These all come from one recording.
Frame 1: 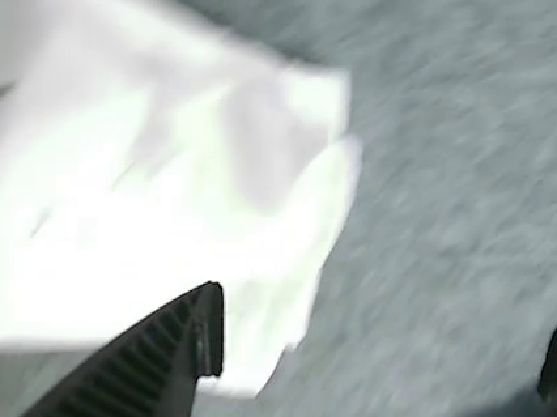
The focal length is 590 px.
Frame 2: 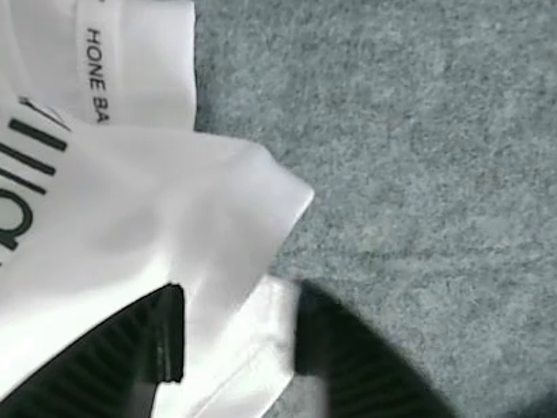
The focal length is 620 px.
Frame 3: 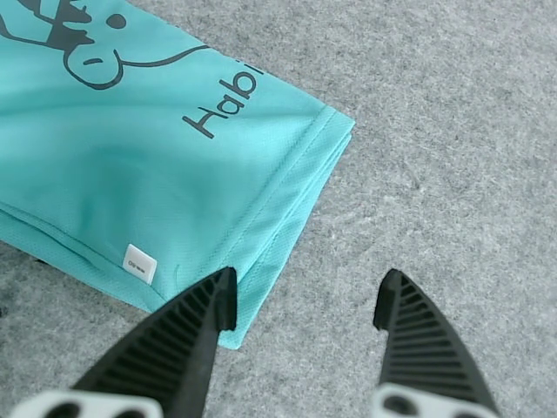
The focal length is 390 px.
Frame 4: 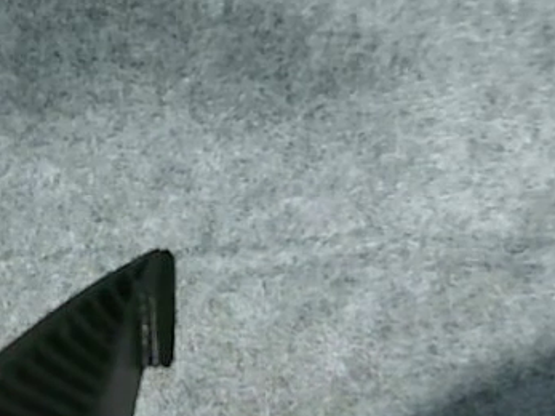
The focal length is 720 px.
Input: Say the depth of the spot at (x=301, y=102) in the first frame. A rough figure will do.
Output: Around 217 mm
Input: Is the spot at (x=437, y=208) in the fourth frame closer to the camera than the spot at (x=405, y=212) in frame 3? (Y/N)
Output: Y
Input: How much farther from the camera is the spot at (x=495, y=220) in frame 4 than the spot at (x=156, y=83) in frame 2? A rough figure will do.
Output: 28 mm
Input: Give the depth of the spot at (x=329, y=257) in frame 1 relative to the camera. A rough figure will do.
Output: Around 251 mm
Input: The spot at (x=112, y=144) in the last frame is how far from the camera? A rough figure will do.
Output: Around 159 mm
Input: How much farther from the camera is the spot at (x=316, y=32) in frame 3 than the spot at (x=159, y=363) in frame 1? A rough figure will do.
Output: 153 mm
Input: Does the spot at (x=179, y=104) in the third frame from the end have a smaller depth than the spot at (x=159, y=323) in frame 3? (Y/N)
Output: N
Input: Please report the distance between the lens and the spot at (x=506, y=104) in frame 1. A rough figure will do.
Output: Around 245 mm
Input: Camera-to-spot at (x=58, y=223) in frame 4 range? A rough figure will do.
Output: Around 164 mm
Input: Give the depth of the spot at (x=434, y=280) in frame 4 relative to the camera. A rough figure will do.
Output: Around 181 mm
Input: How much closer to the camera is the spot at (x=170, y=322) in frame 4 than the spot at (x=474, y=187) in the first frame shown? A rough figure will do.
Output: 128 mm
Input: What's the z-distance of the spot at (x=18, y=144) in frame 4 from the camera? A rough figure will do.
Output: Around 157 mm
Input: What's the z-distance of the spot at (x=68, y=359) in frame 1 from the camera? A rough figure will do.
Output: Around 251 mm
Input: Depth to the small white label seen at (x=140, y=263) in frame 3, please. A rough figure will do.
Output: Around 186 mm
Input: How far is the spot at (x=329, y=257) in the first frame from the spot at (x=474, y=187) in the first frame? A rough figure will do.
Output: Around 67 mm
